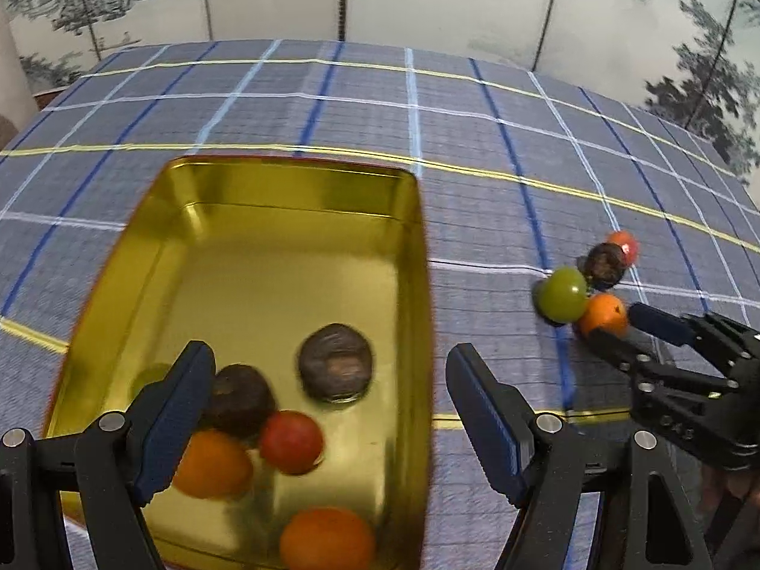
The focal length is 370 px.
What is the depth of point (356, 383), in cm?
17.4
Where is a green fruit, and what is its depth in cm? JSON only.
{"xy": [563, 292], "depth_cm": 19.8}
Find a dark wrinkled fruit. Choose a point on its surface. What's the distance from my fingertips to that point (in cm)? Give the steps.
Where the fingertips would meet: at (327, 343), depth ≈ 13.1 cm
Dark wrinkled fruit: at (335, 363), depth ≈ 17.4 cm
Forward = object depth − fingertip depth = 17.4 − 13.1 = 4.3 cm
Right of the fingertips ≈ 0.4 cm
Down from the fingertips ≈ 2.2 cm
Total distance = √(forward² + right² + down²) = √(4.3² + 0.4² + 2.2²) = 4.8 cm
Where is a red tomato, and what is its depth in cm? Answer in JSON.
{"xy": [292, 439], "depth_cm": 15.0}
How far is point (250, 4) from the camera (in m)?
0.856
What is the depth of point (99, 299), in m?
0.175
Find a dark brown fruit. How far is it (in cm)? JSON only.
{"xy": [603, 267], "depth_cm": 22.2}
